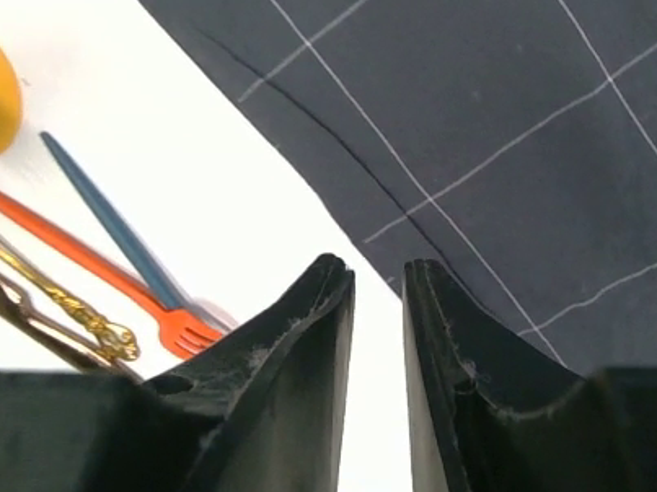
Question: Hey, which is nearer the camera, the spot at pixel (369, 62) or the spot at pixel (338, 331)?
Answer: The spot at pixel (338, 331)

Question: is the spot at pixel (452, 408) behind the spot at pixel (246, 277) depth-wise
Answer: No

Question: is the spot at pixel (168, 173) closer than 6 inches to the camera
Answer: No

